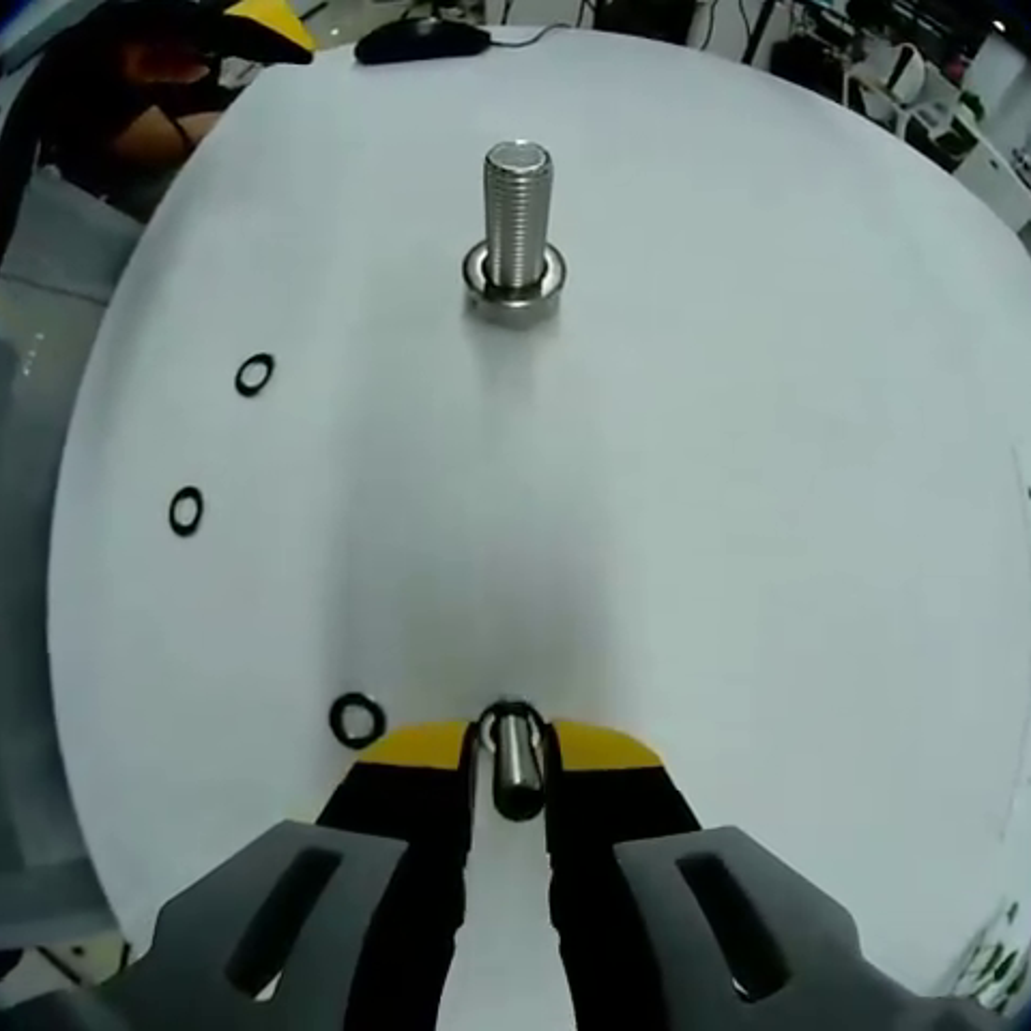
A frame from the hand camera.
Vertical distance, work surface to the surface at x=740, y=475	0.0 centimetres.
